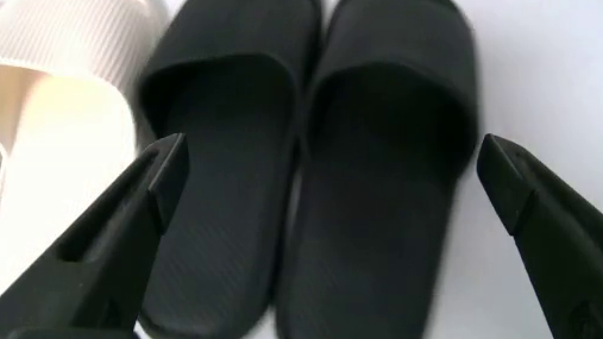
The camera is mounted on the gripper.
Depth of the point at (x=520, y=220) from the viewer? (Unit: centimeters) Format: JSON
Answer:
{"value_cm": 10.3}
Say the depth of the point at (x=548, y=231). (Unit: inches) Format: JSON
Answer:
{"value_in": 3.7}
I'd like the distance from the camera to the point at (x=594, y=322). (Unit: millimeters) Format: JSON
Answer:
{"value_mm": 77}
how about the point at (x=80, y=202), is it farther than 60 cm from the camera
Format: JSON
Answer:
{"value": false}
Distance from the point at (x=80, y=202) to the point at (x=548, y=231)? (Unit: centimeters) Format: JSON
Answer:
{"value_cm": 26.7}
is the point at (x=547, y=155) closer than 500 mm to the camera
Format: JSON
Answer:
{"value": true}
